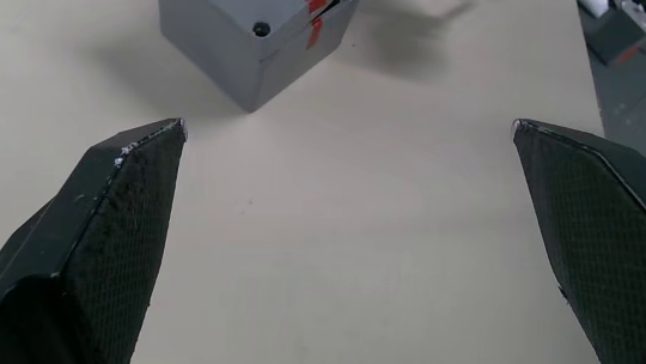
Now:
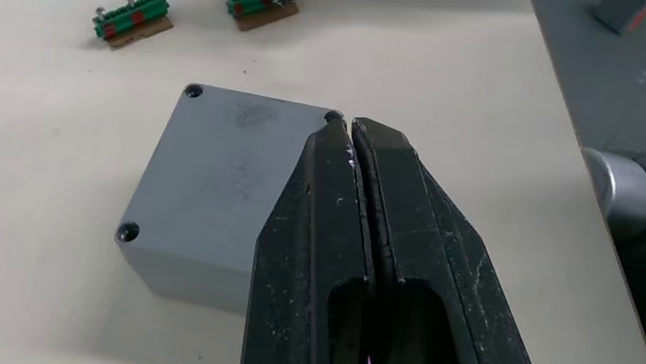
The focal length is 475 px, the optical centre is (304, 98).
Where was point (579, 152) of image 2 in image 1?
[591, 112]
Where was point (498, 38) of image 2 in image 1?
[534, 4]
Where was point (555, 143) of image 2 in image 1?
[572, 99]
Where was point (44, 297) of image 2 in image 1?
[112, 118]
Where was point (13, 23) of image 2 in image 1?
out of view
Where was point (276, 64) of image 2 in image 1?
out of view
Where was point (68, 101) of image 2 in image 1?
out of view
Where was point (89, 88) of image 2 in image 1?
out of view
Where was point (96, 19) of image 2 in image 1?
out of view
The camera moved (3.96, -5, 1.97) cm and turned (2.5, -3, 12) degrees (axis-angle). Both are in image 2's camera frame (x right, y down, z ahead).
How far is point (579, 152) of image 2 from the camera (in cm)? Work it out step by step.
Match in image 1: (591, 112)
Lens distortion: small
Corrected for the turn = (591, 112) rotated by (-2.5, 3, -12) degrees = (624, 69)
Disparity in y = 69 - 152 = -83 px
Pixels from centre = 69 - 98 = -29 px
Depth = (focal length * move down - pixels from centre * move ahead) / disparity = (475 * (-5) - (-29) * 1.97) / (-83) = (-2375 - (-57.13)) / (-83) = -2317.87 / (-83) = 27.9 cm
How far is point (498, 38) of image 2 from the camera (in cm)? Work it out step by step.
Match in image 1: (534, 4)
Lens distortion: small
Corrected for the turn = (534, 4) rotated by (-2.5, 3, -12) degrees = (540, -26)
Disparity in y = -26 - 38 = -64 px
Pixels from centre = -26 - 98 = -124 px
Depth = (focal length * move down - pixels from centre * move ahead) / disparity = (475 * (-5) - (-124) * 1.97) / (-64) = (-2375 - (-244.28)) / (-64) = -2130.72 / (-64) = 33.3 cm
